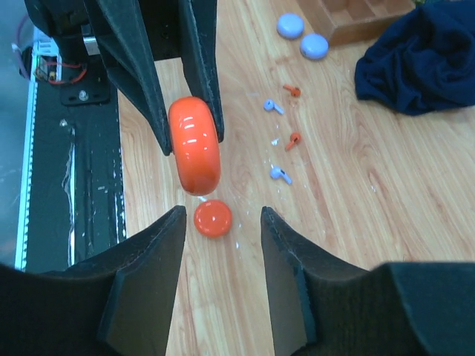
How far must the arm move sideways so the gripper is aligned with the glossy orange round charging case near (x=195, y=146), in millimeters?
left 11 mm
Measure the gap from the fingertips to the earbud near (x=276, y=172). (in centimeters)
26.9 cm
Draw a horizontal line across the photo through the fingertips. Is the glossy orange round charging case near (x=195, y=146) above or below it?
above
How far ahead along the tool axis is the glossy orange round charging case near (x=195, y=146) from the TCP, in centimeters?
0.8 cm
